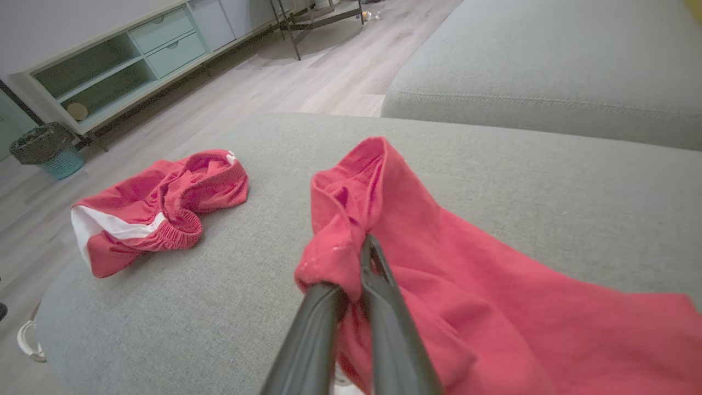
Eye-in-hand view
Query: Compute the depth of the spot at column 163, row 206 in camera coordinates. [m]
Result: Roughly 0.320 m
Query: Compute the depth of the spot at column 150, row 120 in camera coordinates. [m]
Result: Roughly 1.750 m
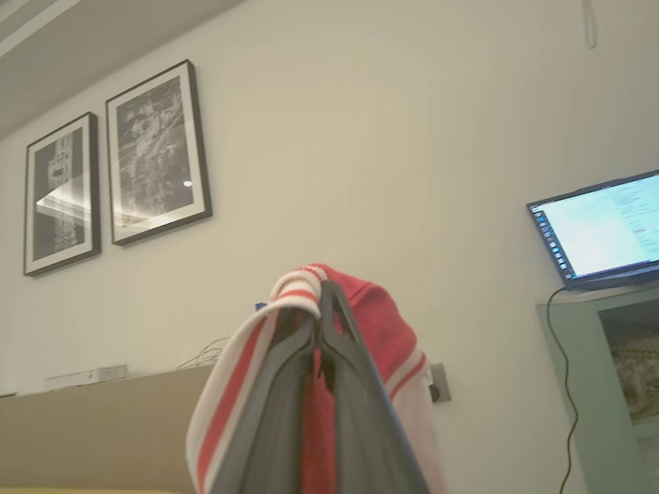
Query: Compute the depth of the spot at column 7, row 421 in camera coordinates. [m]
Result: Roughly 0.866 m
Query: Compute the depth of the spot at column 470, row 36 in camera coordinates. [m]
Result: Roughly 0.972 m
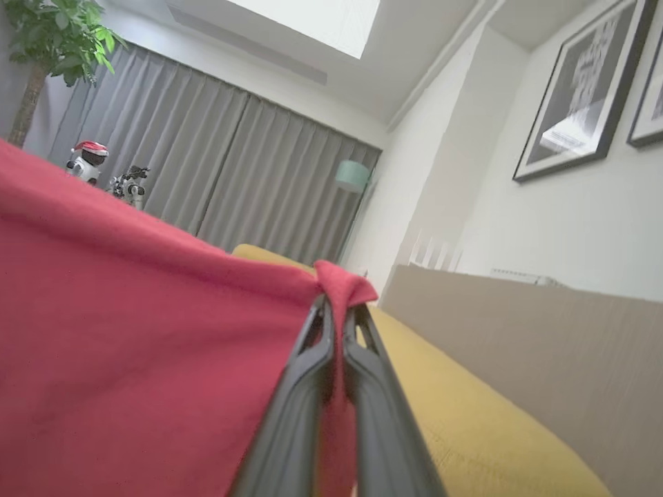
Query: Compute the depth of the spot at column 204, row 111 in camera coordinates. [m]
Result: Roughly 3.487 m
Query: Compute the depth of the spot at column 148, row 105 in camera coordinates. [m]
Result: Roughly 3.425 m
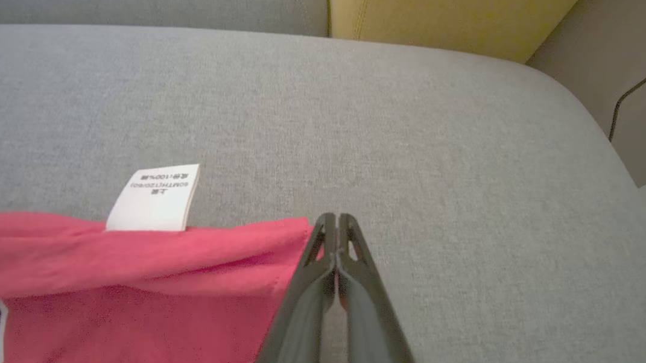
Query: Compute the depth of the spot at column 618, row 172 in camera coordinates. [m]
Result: Roughly 0.268 m
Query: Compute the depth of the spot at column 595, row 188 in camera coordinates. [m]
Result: Roughly 0.248 m
